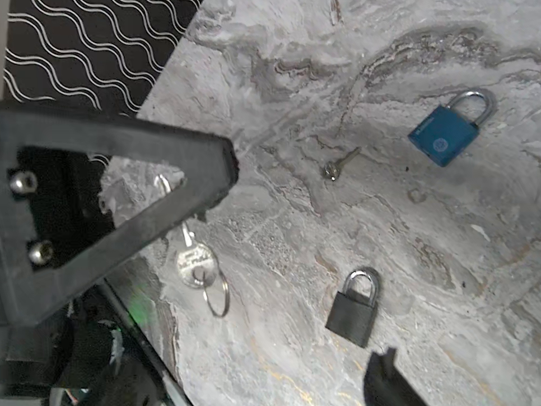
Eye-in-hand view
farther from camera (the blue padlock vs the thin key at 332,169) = the thin key
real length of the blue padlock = 6.7 centimetres
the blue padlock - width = 3.6 centimetres
